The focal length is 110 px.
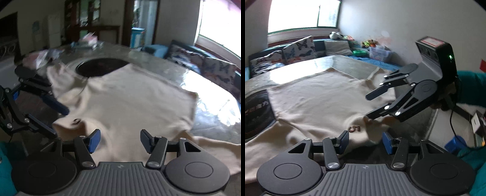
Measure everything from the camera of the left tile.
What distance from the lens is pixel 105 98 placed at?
0.255m

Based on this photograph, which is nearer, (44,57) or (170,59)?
(44,57)

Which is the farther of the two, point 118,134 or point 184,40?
point 184,40

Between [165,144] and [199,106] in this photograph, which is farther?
[199,106]

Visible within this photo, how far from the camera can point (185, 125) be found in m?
0.202

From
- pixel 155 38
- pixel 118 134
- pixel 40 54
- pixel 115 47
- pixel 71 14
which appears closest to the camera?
pixel 118 134

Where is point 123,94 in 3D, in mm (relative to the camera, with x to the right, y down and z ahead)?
(6, -25, 277)

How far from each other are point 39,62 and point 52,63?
0.069 m

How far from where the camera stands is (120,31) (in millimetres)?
2278

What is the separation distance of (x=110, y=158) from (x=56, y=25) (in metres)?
4.641

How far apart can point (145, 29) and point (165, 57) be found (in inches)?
109.73

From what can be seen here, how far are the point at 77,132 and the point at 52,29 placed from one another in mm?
4495

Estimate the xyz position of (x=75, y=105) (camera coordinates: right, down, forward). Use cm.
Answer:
(-9.7, 0.1, 22.6)

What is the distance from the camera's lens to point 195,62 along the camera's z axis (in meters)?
1.420

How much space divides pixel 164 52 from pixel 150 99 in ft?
5.349

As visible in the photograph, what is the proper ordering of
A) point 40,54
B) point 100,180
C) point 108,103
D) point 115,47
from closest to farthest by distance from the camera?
1. point 100,180
2. point 108,103
3. point 40,54
4. point 115,47

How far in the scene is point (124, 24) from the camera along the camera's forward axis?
212.3cm

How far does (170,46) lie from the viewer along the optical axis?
165.3cm

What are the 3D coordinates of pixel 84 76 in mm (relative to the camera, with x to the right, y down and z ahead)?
(-122, -93, 350)

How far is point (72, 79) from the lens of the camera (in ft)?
1.078

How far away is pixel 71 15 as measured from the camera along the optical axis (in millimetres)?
2905

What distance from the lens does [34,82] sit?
0.511ft

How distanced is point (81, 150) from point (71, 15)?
15.767 feet
